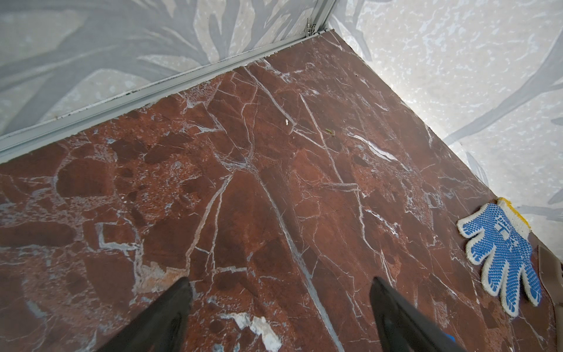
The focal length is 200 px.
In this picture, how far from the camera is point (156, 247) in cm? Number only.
15.5
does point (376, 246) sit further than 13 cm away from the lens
yes
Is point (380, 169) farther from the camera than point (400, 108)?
no
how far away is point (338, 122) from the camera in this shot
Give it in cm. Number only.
30.7
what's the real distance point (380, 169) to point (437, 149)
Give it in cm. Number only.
18.9
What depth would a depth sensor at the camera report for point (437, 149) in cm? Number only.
39.4
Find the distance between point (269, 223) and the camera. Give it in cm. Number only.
19.8
